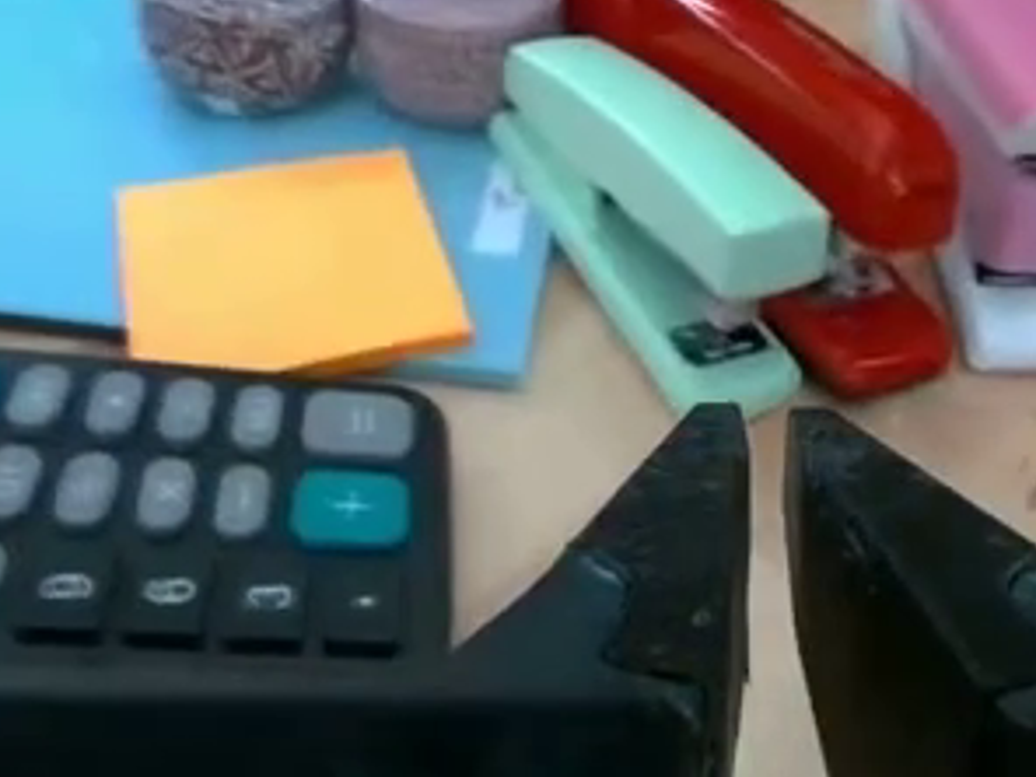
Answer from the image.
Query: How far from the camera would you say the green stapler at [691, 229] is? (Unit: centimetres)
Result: 25.0 cm
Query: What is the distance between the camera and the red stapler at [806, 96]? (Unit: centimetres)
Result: 27.1 cm
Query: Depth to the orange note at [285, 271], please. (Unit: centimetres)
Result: 27.4 cm
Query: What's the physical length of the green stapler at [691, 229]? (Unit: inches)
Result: 4.4 in
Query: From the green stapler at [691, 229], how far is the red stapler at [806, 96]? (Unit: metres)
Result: 0.048 m
